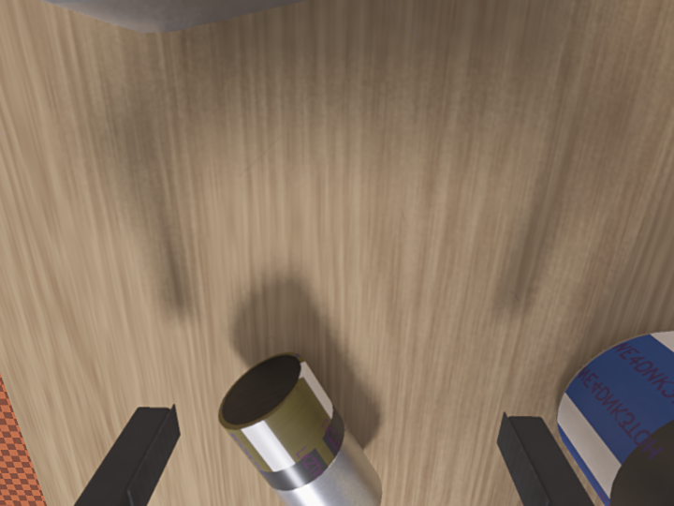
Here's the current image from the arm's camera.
Prompt: camera view, up or down, to get the fingers pointed at the spot at pixel [622, 273]
Response: It's up.

Prompt: Work out how far left or right the battery is from the claw.
Response: 0.012m to the left.

Prompt: How far must the end effector travel sideways and vertically to aim directly at the spot at pixel [61, 88]?
Response: Roughly 0.080m to the left and 0.097m up.

Prompt: The spot at pixel [116, 322] closer than 0.05m to the fingertips?
Response: no

Prompt: Suppose you drive the end effector forward by 0.01m. Would you still come up short of the spot at pixel [622, 273]?
Response: yes

Prompt: Where does the spot at pixel [622, 273] sit, left or right, with respect to the gripper?
Response: For the spot at pixel [622, 273], it's right.

Prompt: Tell me the along-axis distance from the gripper's tips to the spot at pixel [61, 88].
Response: 0.027m along the approach axis.

